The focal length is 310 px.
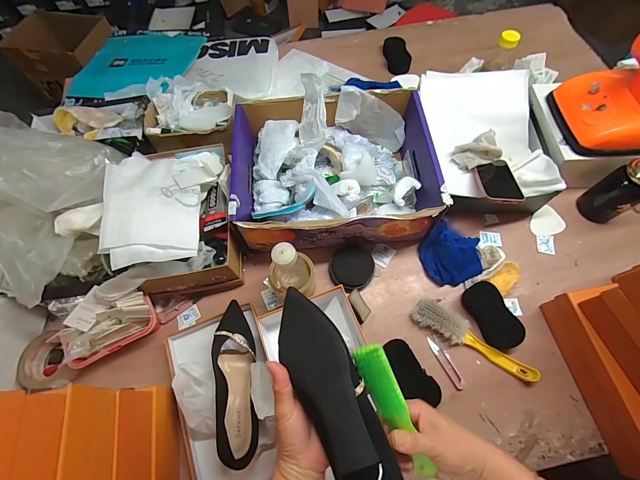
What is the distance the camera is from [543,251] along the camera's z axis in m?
0.673

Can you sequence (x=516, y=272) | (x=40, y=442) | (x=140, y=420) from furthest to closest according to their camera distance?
(x=516, y=272), (x=140, y=420), (x=40, y=442)

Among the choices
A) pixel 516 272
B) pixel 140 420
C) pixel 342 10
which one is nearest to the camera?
pixel 140 420

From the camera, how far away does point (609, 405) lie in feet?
1.647

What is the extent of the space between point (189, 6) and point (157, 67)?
1698 millimetres

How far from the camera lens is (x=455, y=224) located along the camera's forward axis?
27.37 inches

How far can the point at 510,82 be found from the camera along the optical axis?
711 mm

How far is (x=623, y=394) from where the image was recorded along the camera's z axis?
0.483m

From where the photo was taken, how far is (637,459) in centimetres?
46.9

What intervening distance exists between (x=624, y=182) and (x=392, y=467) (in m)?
0.698

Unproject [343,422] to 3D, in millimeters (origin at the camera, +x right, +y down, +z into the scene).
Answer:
(23, 182, 311)

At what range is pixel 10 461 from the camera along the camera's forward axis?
0.269m

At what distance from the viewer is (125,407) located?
16.97 inches

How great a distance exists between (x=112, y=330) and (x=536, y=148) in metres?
0.929

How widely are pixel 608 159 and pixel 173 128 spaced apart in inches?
37.34

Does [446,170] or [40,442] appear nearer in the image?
[40,442]

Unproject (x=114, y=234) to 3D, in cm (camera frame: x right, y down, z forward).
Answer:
(-34.1, -0.8, 51.5)

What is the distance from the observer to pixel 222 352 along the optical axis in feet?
1.839

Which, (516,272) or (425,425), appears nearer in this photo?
(425,425)

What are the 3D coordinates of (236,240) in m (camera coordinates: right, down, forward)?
(-0.181, 0.001, 0.671)

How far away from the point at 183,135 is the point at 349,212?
1.389ft

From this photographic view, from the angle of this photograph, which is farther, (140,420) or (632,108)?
(632,108)

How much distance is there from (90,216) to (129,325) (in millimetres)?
213
